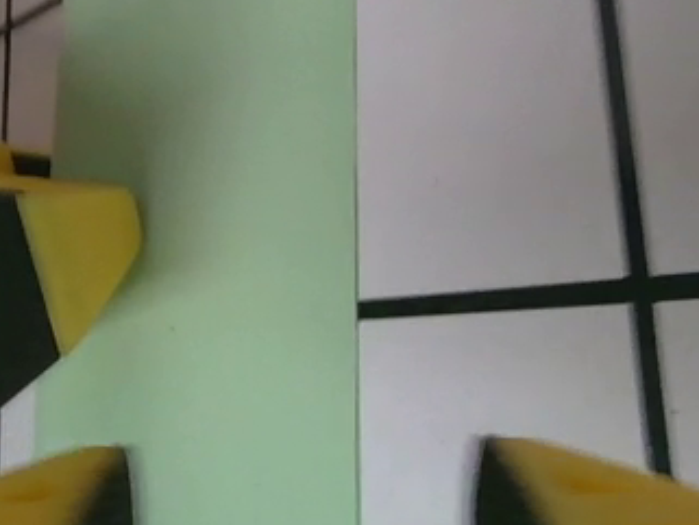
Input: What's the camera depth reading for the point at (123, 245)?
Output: About 0.198 meters
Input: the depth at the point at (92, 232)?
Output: About 0.186 meters
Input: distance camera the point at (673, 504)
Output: About 0.078 meters
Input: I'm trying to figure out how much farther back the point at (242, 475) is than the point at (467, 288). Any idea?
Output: About 0.035 meters
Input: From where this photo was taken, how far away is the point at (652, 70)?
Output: About 0.135 meters
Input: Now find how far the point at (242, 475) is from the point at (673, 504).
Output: About 0.126 meters
